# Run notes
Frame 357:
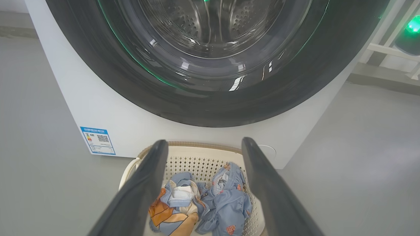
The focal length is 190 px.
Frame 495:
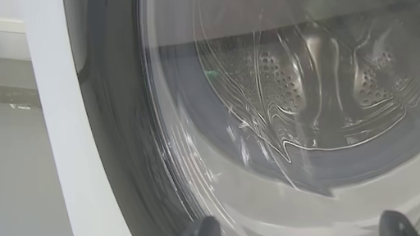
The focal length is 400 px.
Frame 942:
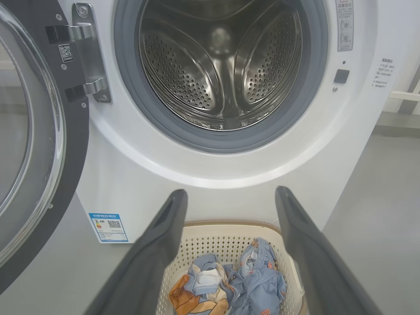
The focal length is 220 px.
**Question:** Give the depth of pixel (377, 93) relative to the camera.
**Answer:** around 35.4 cm

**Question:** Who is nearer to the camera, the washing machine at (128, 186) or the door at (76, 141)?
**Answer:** the door

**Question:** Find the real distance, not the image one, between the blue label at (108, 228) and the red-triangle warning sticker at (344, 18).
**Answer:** around 62.2 cm

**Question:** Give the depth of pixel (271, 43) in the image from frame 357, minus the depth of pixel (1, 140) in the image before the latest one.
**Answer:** -88.3 cm

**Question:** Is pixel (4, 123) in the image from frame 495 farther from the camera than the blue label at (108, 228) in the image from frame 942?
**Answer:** yes

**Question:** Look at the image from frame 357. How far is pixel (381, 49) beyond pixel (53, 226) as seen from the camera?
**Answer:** around 72.2 cm

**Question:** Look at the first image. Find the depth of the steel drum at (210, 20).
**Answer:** around 33.7 cm

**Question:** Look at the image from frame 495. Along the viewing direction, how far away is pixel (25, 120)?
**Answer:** around 131.4 cm

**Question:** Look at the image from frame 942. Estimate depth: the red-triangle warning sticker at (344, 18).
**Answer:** around 30.3 cm

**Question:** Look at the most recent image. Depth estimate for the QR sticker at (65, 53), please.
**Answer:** around 28.6 cm

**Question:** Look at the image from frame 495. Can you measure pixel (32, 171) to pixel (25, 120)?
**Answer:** around 28.6 cm

